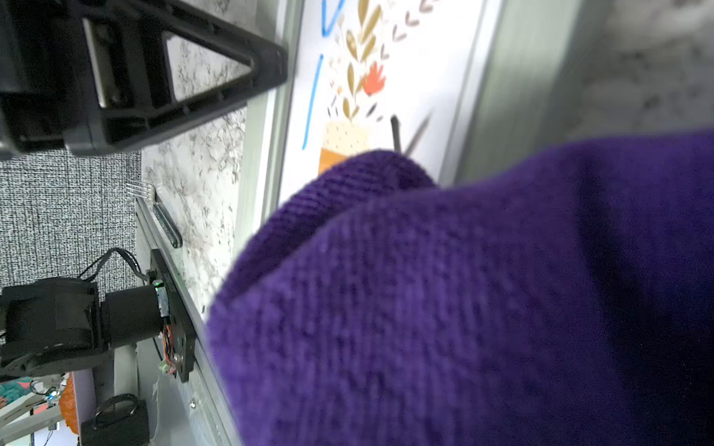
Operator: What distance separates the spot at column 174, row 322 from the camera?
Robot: Roughly 35.6 cm
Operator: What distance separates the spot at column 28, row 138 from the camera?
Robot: Roughly 10.3 cm
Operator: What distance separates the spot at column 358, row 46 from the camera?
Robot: Roughly 11.5 cm
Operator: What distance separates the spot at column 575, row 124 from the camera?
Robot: Roughly 6.7 cm
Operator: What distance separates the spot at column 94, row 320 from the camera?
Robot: Roughly 34.6 cm
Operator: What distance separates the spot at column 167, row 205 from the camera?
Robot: Roughly 39.8 cm
